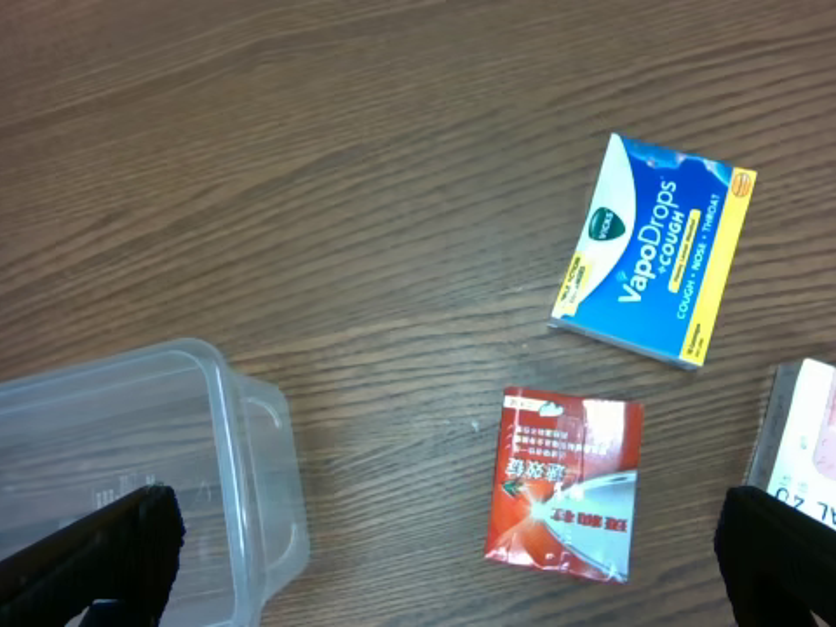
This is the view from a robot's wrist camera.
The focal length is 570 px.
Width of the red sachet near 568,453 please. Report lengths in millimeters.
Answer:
roughly 68 mm
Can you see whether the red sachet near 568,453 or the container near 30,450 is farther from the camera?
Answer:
the container
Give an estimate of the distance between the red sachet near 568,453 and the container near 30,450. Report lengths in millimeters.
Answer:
roughly 334 mm
